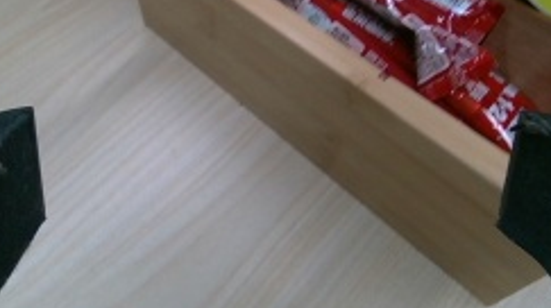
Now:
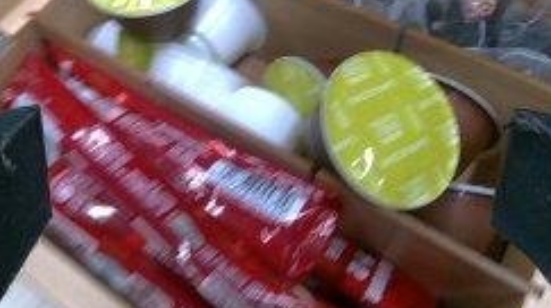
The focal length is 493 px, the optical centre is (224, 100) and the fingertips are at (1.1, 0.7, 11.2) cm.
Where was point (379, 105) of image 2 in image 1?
out of view
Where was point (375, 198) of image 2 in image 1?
[535, 2]
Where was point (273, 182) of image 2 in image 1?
out of view
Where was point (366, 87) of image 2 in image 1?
out of view
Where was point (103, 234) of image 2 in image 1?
out of view
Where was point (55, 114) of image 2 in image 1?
out of view
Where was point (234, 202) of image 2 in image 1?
out of view
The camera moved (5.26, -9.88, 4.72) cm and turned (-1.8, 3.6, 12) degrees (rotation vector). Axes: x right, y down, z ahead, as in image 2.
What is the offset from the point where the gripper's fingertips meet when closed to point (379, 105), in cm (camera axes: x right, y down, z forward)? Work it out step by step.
Match in image 1: out of view, so can't triangulate
Estimated depth ≈ 16.1 cm
Right of the camera = (x − centre x) × depth ÷ focal length = (379 − 224) × 16.1 ÷ 493 = 5.1 cm
Down from the camera = (y − centre y) × depth ÷ focal length = (105 − 100) × 16.1 ÷ 493 = 0.2 cm
Offset = (right, down, depth) − fingertips = (5.1, 0.2, 16.1) − (1.1, 0.7, 11.2) = (4.0, -0.5, 4.9) cm
Between the fingers? no
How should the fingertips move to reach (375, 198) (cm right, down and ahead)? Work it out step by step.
Match in image 1: (535, 2)
Lens distortion: small
With the camera's turn undone = (535, 2) rotated by (1.8, -3.6, -12) degrees = (468, -68)
Shift in y = -68 − 198 = -266 px
Pixels from centre = -68 − 100 = -168 px
Depth = (focal length × move down − pixels from centre × move ahead) ÷ shift = (493 × (-9.88) − (-168) × 4.72) ÷ (-266) = (-4870.84 − (-792.96)) ÷ (-266) = -4077.88 ÷ (-266) = 15.3 cm
Right of the camera = (x − centre x) × depth ÷ focal length = (375 − 224) × 15.3 ÷ 493 = 4.7 cm
Down from the camera = (y − centre y) × depth ÷ focal length = (198 − 100) × 15.3 ÷ 493 = 3.0 cm
Offset = (right, down, depth) − fingertips = (4.7, 3.0, 15.3) − (1.1, 0.7, 11.2) = (3.6, 2.3, 4.1) cm
Between the fingers? no
